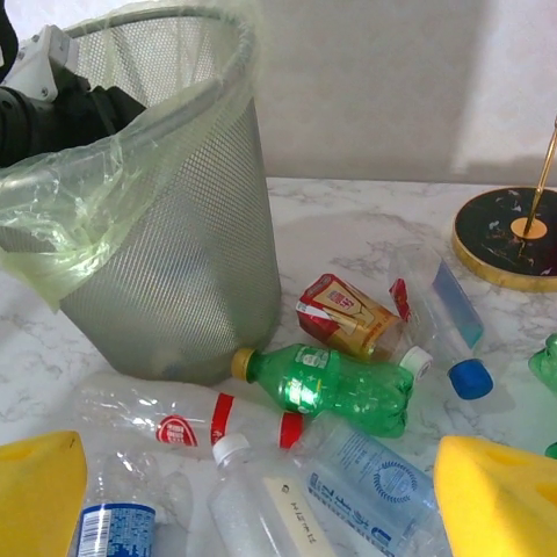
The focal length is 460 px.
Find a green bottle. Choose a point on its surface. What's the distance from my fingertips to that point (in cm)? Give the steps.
Where the fingertips would meet: at (260, 458), depth ≈ 9.3 cm
Green bottle: at (310, 380), depth ≈ 38.2 cm
Ahead = object depth − fingertip depth = 38.2 − 9.3 = 28.9 cm
Right of the fingertips ≈ 4.4 cm
Down from the fingertips ≈ 4.6 cm
Distance = √(ahead² + right² + down²) = √(28.9² + 4.4² + 4.6²) = 29.6 cm
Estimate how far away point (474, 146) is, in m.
0.594
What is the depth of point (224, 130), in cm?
29.9
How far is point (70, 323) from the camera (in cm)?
56.6
